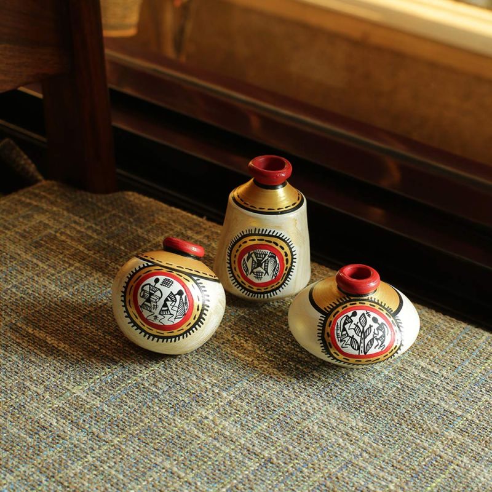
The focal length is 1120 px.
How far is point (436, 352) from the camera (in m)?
0.728
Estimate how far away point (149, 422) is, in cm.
66.3
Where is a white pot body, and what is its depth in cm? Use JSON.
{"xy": [358, 312], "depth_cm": 68.1}
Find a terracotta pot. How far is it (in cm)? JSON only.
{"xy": [265, 235], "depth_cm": 72.8}
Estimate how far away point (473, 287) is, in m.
0.838
